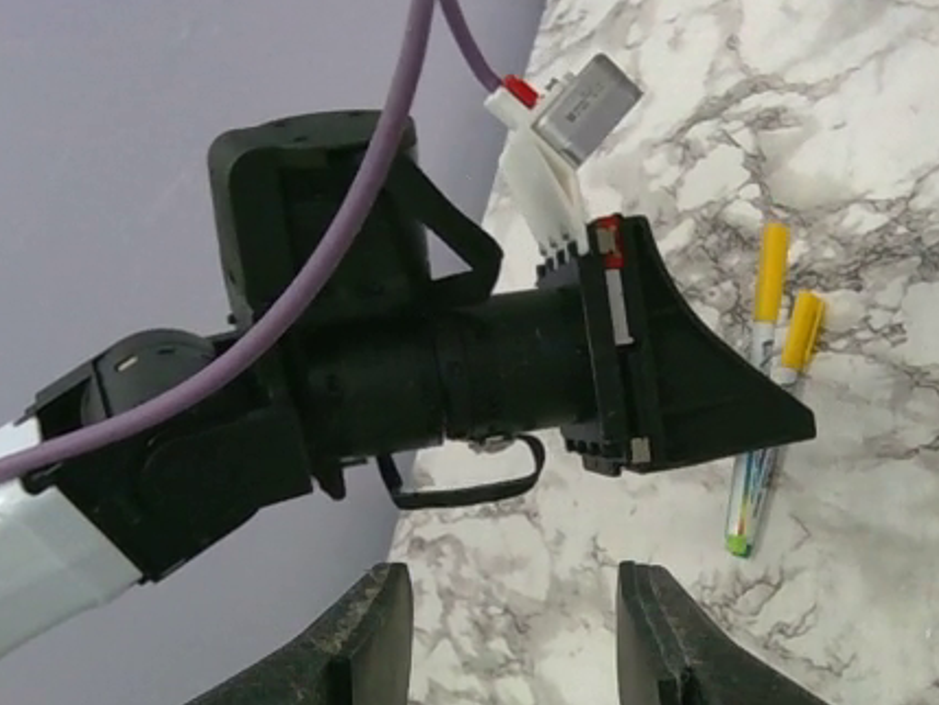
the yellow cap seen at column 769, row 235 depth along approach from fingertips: 33 centimetres
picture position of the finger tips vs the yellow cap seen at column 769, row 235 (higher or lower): Lower
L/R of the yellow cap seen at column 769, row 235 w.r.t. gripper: Right
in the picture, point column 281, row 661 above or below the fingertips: Below
